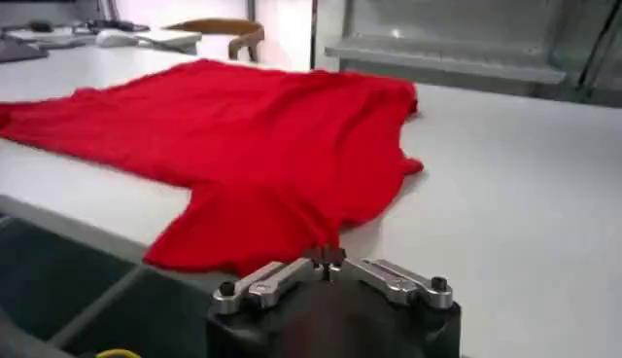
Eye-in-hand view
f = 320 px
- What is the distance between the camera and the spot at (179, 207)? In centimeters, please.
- about 29.2 cm
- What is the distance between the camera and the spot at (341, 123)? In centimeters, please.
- about 44.6 cm
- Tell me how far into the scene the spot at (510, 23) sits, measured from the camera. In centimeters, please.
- about 139.6 cm
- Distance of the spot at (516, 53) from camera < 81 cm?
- no
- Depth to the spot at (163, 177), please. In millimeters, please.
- about 325 mm
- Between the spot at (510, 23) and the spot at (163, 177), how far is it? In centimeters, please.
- about 163.1 cm
